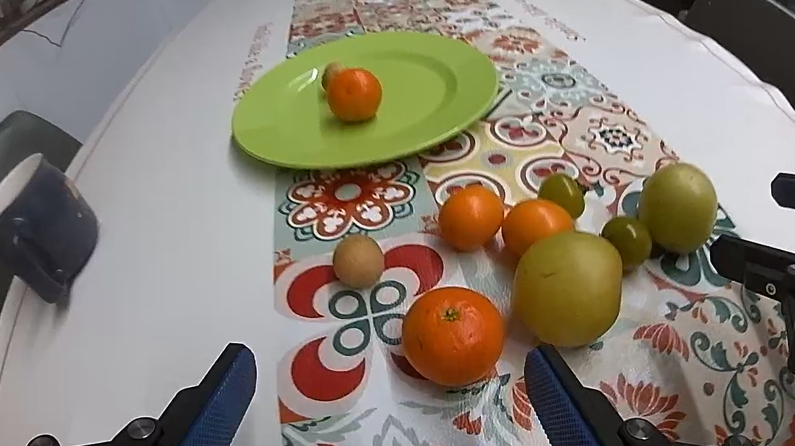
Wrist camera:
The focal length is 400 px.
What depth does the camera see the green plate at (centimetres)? 31.3
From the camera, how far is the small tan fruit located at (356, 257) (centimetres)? 18.9
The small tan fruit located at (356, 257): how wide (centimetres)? 2.5
